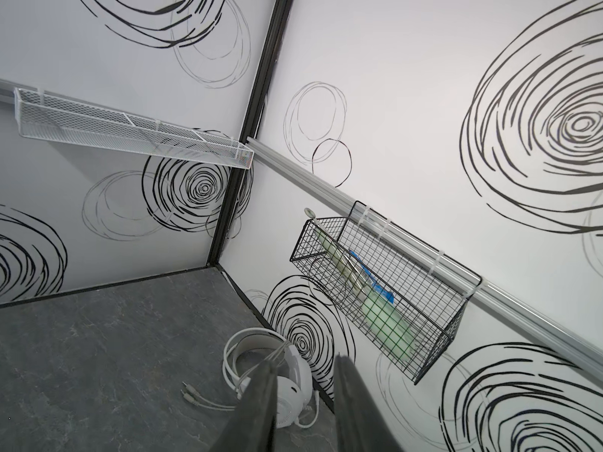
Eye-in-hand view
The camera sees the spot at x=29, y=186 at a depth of 511 mm.
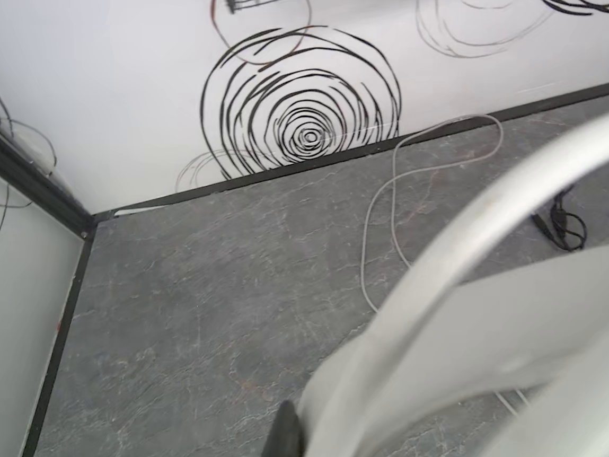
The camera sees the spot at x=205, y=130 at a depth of 556 mm.
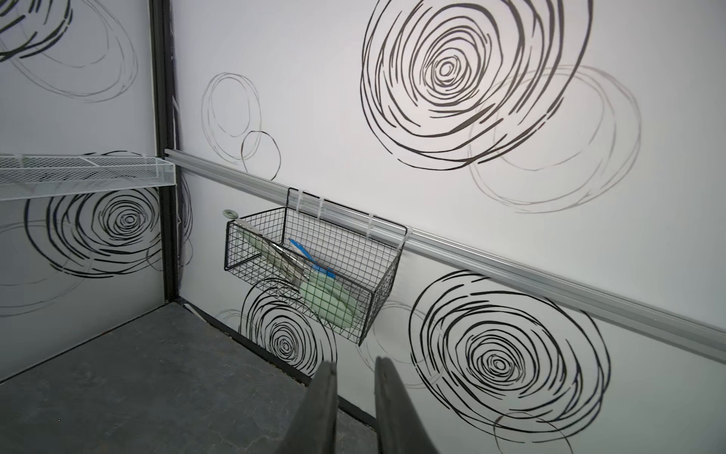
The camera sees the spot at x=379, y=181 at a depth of 484 mm.
